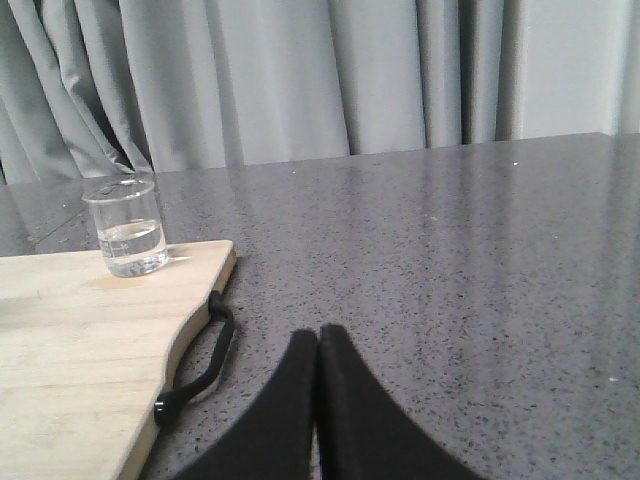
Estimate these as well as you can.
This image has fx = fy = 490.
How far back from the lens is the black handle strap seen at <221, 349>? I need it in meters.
The black handle strap seen at <221, 349> appears at a camera distance of 0.271 m.
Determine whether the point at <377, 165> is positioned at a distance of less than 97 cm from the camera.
yes
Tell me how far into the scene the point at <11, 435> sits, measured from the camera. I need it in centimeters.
The point at <11, 435> lies at roughly 21.3 cm from the camera.
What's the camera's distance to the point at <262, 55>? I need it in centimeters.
In this image, the depth of the point at <262, 55> is roughly 68.2 cm.
